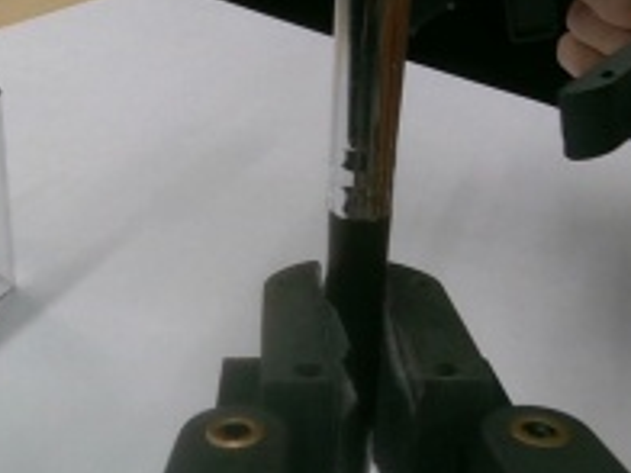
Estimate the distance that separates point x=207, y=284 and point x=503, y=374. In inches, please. about 5.1 in
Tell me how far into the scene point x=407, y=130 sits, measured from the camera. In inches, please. about 18.3 in
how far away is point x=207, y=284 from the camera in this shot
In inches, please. about 11.9 in
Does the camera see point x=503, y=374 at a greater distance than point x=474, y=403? yes
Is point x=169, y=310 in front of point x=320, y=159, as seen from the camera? yes
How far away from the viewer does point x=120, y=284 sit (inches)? about 11.4 in
